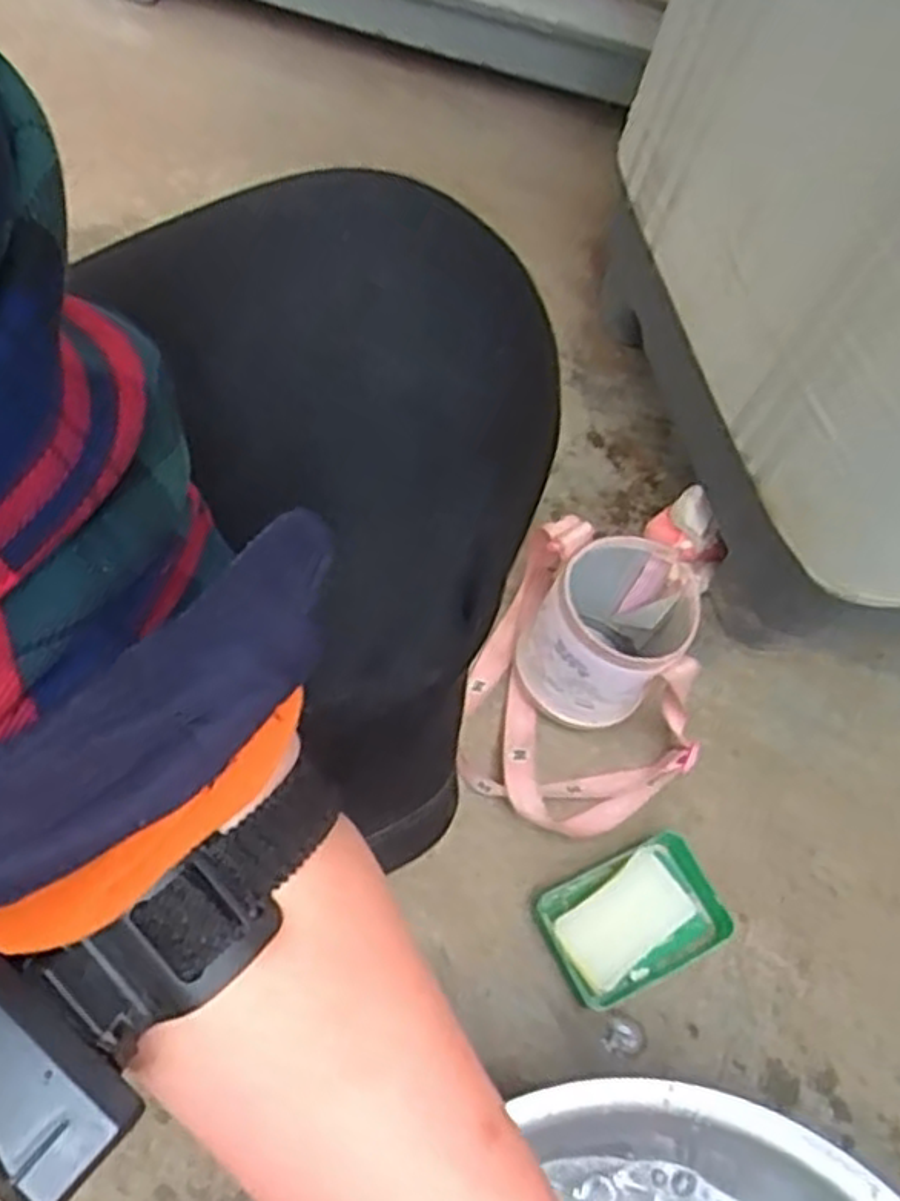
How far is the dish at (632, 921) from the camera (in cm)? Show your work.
Endpoints: (555, 961), (705, 875)
Actual size: about 11.2 cm
Size in pixels = sqrt((705 - 555)^2 + (961 - 875)^2) = 173 px
Focal length: about 960 px
Distance = focal length * actual size / size in pixels = 960 * 11.2 / 173 = 62.2 cm
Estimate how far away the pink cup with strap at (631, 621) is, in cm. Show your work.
Endpoints: (698, 486), (470, 786)
Actual size: about 25.8 cm
Size in pixels = sqrt((698 - 470)^2 + (786 - 486)^2) = 377 px
Distance = focal length * actual size / size in pixels = 960 * 25.8 / 377 = 65.7 cm
